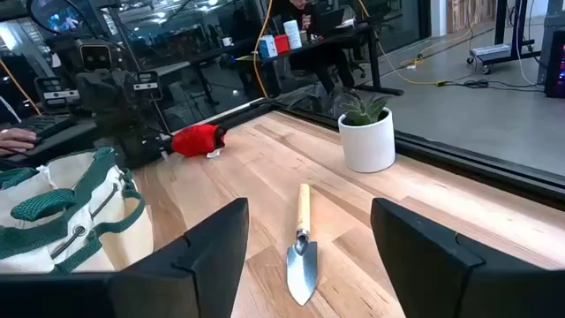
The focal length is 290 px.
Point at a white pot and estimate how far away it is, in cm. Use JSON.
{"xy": [367, 140], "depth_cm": 39.1}
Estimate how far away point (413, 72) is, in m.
3.666
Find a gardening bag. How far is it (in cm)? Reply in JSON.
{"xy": [77, 228], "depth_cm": 23.4}
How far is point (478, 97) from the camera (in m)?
2.590
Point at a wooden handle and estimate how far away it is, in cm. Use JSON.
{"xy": [303, 229], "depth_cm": 32.4}
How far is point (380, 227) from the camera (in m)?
0.097
